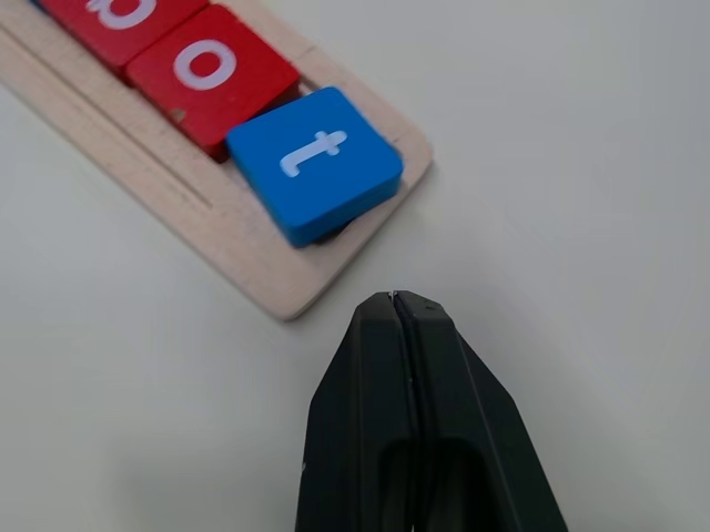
Query: From where the camera stands, is the surface at (336, 257) or the surface at (498, 388) closer?
Result: The surface at (498, 388).
Query: Distance of the surface at (99, 94) from the lens?
Result: About 0.119 m.
Query: How far is it from the surface at (450, 160) over to the surface at (273, 70)?
Result: About 0.058 m.
